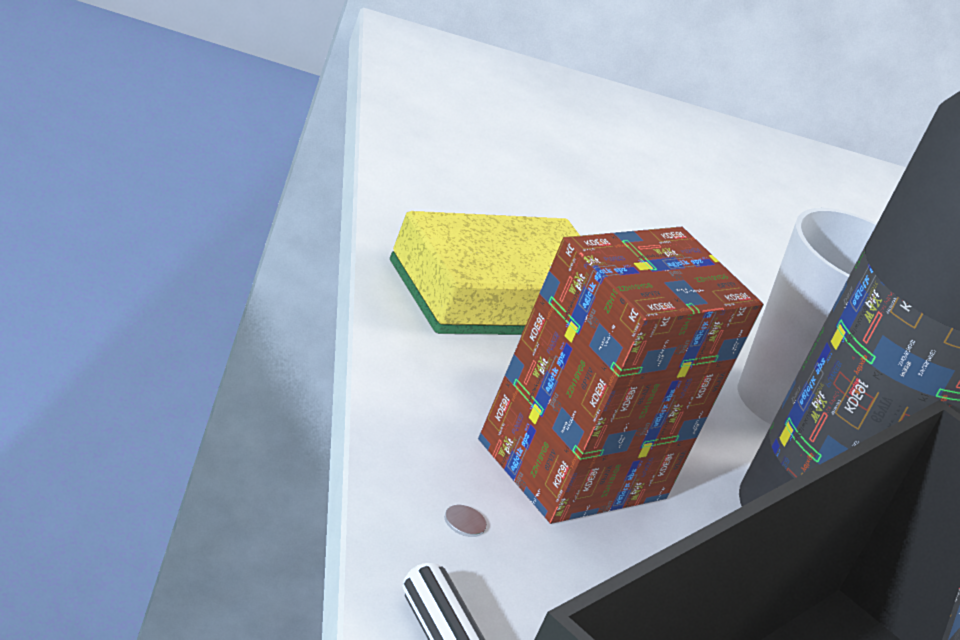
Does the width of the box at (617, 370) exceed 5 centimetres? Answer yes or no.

Yes

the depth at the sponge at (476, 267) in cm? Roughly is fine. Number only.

103

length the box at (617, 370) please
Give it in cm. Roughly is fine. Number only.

16

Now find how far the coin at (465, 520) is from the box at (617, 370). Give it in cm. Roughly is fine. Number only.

10

